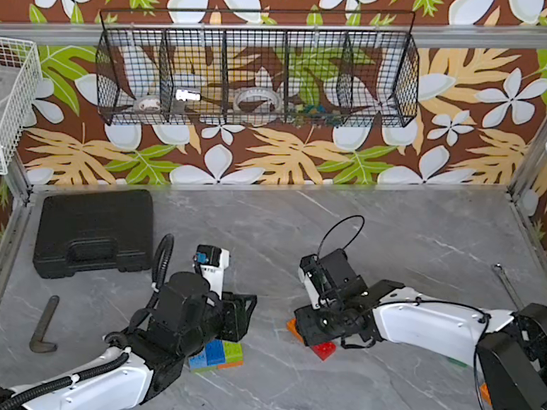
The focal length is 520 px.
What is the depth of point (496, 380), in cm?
50.7
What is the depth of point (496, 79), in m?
1.048
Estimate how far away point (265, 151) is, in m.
1.185
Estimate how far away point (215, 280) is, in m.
0.789
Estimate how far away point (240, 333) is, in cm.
78.6
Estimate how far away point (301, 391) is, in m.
0.924
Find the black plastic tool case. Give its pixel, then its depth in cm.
(72, 234), 105.5 cm
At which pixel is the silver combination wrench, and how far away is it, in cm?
(497, 267), 109.1 cm
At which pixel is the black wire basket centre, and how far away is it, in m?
(325, 68), 0.986 m
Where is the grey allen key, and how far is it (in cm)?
(37, 343), 97.3 cm
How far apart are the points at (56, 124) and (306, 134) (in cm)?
54.9
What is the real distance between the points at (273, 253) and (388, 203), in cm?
31.5
